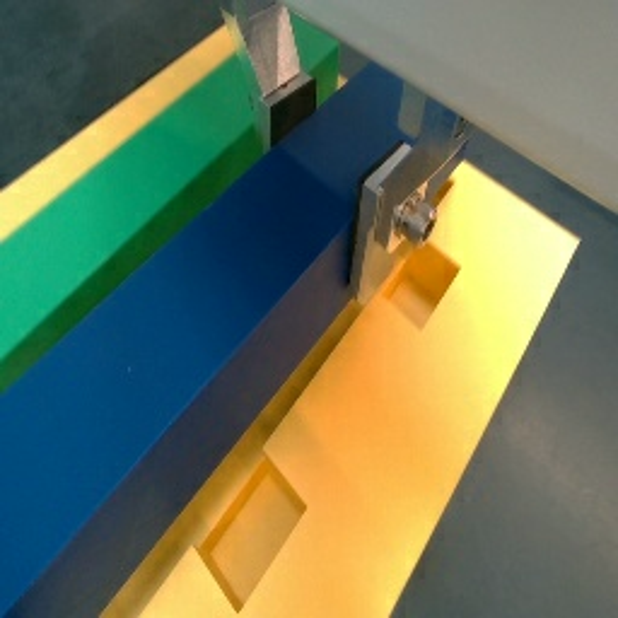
Input: How far off is the point at column 114, row 435 from whoever took this picture (inches)? Round it.
Output: 3 in
Input: Is the point at column 167, row 568 farther from the camera than the point at column 486, row 300?
Output: no
Input: ok so the point at column 515, row 203 and the point at column 293, row 525, which one is further away from the camera in this shot
Output: the point at column 515, row 203
